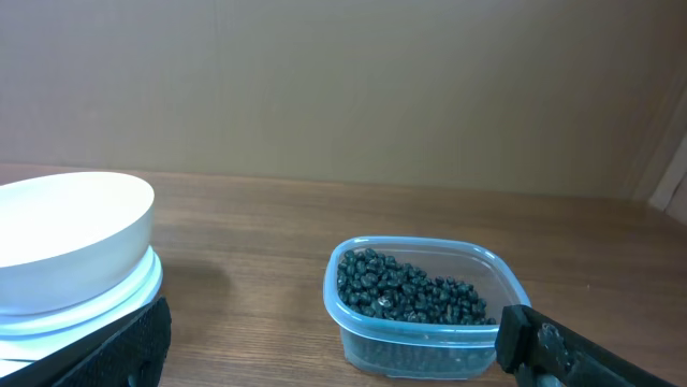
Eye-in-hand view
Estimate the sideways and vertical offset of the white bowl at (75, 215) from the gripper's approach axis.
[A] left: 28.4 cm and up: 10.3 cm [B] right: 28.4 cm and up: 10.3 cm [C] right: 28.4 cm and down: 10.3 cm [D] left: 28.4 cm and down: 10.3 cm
D
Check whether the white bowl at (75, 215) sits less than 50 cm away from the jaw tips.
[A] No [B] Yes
B
